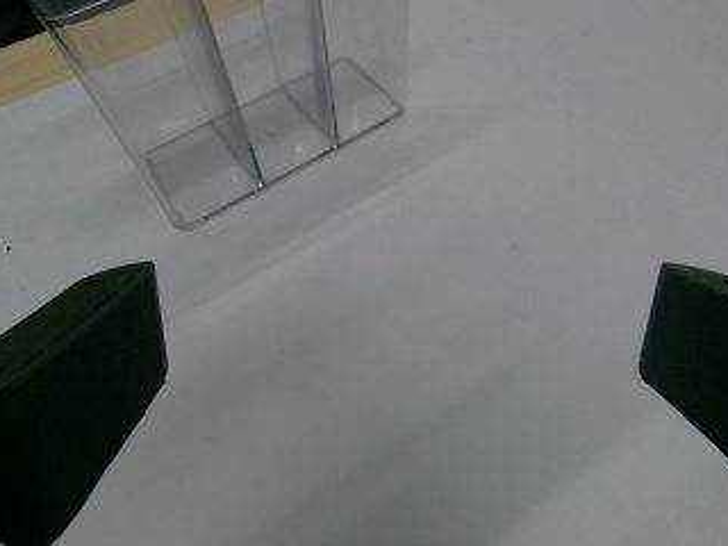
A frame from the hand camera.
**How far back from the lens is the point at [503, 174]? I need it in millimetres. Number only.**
228

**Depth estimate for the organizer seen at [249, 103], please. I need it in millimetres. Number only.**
206

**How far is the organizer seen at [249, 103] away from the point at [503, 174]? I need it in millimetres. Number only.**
118

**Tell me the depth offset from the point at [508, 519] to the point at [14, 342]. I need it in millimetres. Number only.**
-91

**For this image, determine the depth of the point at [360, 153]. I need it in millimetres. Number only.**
241

